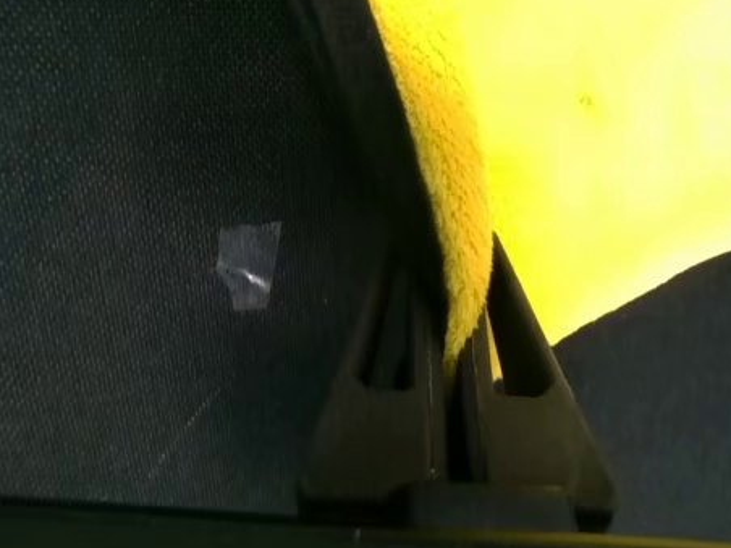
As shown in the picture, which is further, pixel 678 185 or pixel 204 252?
pixel 678 185

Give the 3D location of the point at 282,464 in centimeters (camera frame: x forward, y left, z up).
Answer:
(17.2, 2.7, -6.3)

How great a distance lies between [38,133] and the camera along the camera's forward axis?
12.9cm

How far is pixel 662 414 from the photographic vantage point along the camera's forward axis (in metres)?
0.226

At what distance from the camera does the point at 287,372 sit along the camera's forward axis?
0.165 m

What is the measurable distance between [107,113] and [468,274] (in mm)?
99

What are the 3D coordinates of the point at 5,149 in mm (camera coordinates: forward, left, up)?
(128, 87, 30)

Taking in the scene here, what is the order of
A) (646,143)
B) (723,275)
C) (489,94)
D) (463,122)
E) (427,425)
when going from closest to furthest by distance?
(427,425), (463,122), (489,94), (646,143), (723,275)

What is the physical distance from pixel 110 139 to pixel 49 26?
2.8 centimetres

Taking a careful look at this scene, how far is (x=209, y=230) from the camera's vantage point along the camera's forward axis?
148mm

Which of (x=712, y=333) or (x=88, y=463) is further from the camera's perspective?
(x=712, y=333)

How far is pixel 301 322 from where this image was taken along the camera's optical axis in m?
0.163

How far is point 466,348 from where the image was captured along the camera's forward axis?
0.312ft

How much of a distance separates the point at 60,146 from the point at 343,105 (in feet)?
0.238

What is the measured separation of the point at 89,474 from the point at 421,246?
0.120 meters

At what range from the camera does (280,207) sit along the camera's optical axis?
15.3 centimetres

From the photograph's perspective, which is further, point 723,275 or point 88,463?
point 723,275

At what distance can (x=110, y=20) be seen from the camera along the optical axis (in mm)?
128

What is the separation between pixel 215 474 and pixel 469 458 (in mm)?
111

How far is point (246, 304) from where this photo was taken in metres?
0.156

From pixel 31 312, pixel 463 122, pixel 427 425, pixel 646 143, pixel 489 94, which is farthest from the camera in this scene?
pixel 646 143

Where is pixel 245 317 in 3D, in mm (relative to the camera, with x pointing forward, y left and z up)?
(157, 36, -13)

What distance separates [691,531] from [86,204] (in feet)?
0.992
